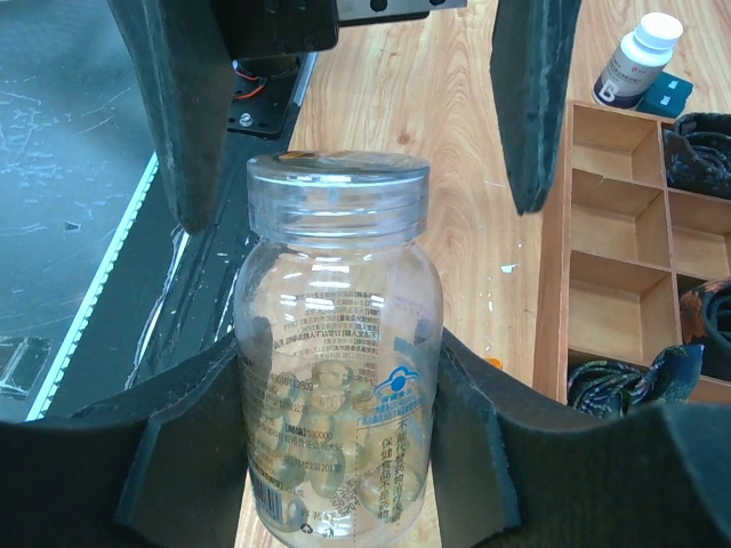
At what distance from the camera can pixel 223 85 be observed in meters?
0.135

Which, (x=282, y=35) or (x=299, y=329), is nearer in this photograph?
(x=299, y=329)

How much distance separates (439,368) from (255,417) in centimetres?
4.5

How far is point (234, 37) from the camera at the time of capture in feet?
0.495

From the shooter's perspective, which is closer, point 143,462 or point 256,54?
point 143,462

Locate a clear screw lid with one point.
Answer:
(337, 171)

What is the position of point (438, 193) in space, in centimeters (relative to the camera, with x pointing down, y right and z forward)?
(-7.6, 7.4, 43.3)

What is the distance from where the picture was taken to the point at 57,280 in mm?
376

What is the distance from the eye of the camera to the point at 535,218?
424mm

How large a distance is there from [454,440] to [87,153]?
0.474m

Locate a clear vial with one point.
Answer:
(332,344)

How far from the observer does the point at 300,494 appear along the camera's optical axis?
3.77 inches

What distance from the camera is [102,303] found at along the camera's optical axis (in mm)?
368

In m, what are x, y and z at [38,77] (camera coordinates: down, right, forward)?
(-0.212, -0.354, 0.481)

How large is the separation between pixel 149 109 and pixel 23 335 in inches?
13.55

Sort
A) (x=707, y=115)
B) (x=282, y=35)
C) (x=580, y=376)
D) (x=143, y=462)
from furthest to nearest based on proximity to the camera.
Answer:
(x=707, y=115) > (x=580, y=376) > (x=282, y=35) > (x=143, y=462)

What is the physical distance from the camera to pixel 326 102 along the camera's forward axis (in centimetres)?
48.3

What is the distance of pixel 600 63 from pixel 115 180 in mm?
555

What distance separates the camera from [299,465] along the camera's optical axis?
94mm
